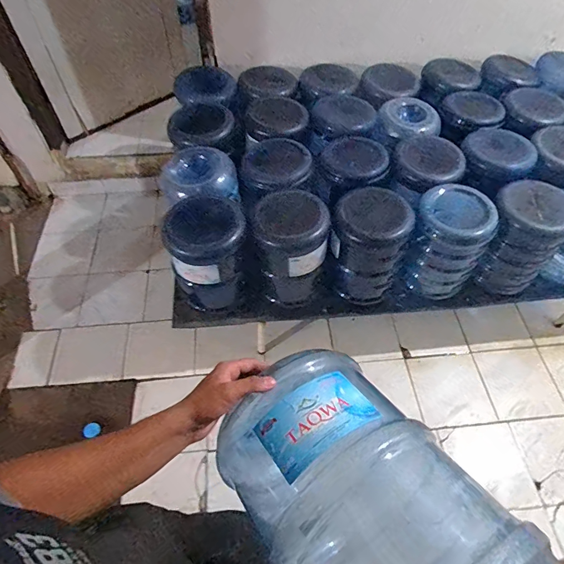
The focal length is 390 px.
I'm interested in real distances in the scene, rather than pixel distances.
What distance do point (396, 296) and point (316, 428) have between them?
3.529 feet

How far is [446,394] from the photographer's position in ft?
5.25

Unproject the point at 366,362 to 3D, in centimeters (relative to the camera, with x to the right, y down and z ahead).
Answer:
(35.3, 33.7, 165.6)

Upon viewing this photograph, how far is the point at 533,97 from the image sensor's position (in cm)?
165.6

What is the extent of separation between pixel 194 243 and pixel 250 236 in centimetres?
17.0

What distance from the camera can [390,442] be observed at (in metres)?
0.62

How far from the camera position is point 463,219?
50.25 inches

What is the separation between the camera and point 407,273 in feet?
4.57

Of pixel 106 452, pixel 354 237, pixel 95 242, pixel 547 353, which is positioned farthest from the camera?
pixel 95 242

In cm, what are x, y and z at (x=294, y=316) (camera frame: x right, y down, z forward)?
(4.8, 13.3, 151.1)

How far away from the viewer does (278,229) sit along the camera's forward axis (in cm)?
122.8

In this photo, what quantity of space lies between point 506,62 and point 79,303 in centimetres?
224.3

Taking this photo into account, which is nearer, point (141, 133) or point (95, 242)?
point (95, 242)

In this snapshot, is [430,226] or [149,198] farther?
[149,198]

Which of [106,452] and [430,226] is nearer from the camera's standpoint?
[106,452]

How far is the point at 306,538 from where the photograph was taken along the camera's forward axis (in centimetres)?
60.1

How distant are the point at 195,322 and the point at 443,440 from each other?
1.04m

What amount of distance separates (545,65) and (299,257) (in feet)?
5.18

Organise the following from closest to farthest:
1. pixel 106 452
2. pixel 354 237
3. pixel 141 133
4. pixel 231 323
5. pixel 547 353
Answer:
1. pixel 106 452
2. pixel 354 237
3. pixel 231 323
4. pixel 547 353
5. pixel 141 133

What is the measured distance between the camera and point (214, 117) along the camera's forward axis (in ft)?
4.92

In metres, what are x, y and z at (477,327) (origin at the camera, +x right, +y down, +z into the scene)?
(0.842, 0.195, 1.701)

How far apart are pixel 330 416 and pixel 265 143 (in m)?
1.18

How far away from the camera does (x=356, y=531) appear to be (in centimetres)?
59.4
